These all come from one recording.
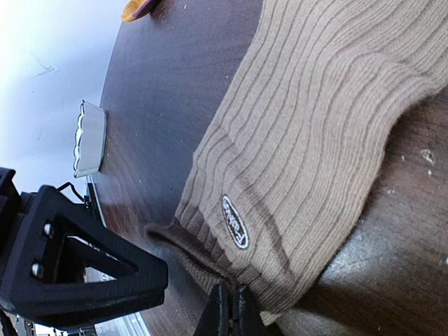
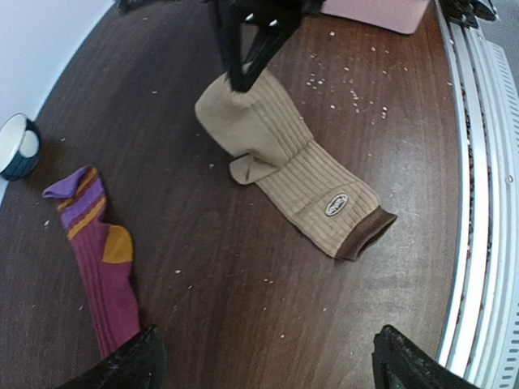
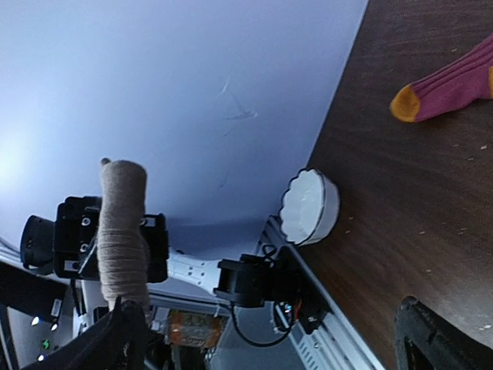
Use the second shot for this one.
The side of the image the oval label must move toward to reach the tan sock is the left.
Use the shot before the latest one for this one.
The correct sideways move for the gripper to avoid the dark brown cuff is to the left.
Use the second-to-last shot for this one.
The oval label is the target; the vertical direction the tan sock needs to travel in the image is down.
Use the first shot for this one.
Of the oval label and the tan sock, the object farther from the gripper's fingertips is the tan sock.
